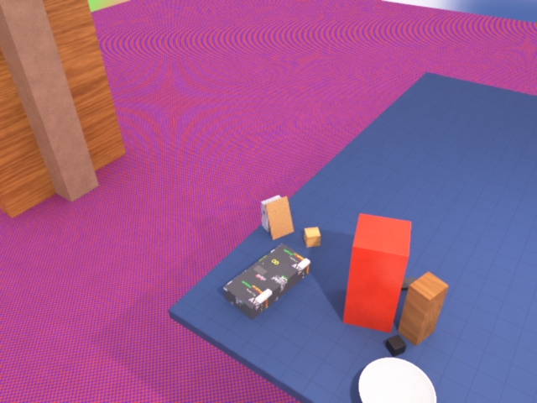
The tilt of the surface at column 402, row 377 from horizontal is 48 deg.
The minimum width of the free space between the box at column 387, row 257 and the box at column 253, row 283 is 98 millimeters.
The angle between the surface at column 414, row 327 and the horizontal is 90 deg.
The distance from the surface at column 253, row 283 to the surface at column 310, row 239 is 200 millimeters.
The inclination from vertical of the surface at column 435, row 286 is 90 deg.
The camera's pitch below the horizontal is 38 deg.
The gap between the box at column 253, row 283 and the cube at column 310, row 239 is 60 millimeters.
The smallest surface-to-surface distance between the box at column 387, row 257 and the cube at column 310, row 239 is 148 millimeters.
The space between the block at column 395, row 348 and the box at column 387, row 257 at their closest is 22 millimeters.
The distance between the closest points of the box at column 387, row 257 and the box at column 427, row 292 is 13 millimeters.
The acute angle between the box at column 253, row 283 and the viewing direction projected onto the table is 45 deg.
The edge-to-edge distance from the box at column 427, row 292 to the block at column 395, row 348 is 21 millimeters.
